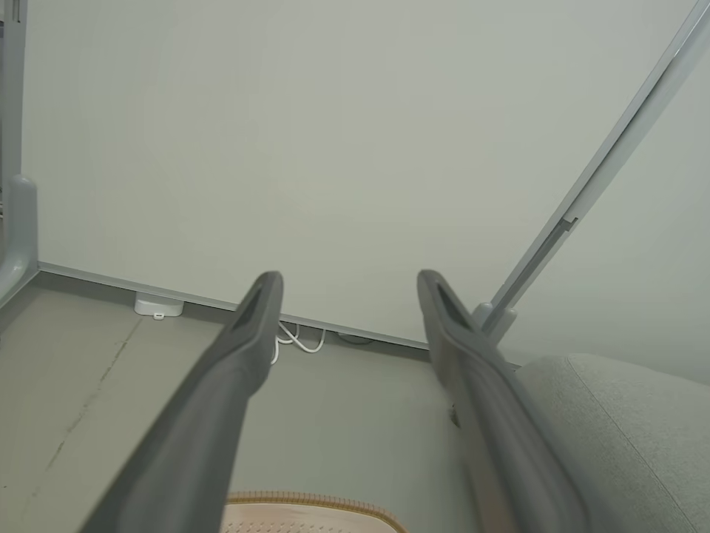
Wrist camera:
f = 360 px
> Need to know if point 403,391 is further from the camera than point 338,27.
yes
> Camera-to-point 52,49 range? [inches]
19.5 inches
> Would you say point 638,213 is behind point 270,36, depth-wise, from the camera's view?
yes
